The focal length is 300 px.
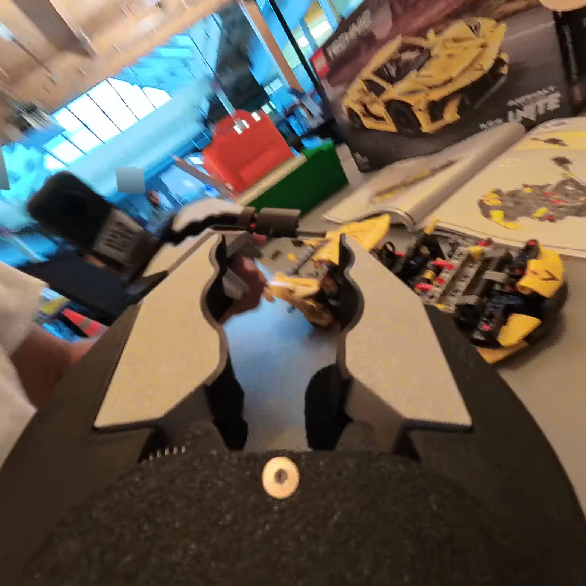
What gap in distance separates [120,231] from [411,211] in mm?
302

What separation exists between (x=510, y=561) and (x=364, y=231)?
0.816 ft

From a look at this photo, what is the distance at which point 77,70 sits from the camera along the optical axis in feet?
13.040

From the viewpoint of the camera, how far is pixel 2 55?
332.0cm

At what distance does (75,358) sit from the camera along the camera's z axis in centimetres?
39.6

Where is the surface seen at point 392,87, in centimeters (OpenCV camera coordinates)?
(16.4, -34.4, 47.9)

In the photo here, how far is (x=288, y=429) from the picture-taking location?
9.52 inches

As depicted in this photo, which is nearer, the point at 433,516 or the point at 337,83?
the point at 433,516

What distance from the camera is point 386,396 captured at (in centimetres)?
6.9

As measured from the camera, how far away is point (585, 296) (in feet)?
0.616

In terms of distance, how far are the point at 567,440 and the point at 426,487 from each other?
0.143 metres

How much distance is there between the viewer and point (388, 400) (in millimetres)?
68

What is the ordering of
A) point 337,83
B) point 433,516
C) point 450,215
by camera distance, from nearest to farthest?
point 433,516 → point 450,215 → point 337,83

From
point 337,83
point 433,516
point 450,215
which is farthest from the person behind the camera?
point 337,83

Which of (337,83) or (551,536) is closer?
(551,536)

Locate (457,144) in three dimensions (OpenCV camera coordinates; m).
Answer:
(0.246, -0.225, 0.443)

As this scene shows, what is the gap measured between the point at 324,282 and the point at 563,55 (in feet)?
1.200

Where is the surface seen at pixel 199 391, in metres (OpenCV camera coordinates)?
(-0.021, 0.021, 0.069)

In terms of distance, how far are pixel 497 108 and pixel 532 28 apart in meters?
0.088

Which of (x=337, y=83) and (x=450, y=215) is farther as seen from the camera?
(x=337, y=83)

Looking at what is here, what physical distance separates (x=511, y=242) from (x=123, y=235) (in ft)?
1.077

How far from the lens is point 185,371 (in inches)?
2.86

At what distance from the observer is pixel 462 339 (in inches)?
3.23
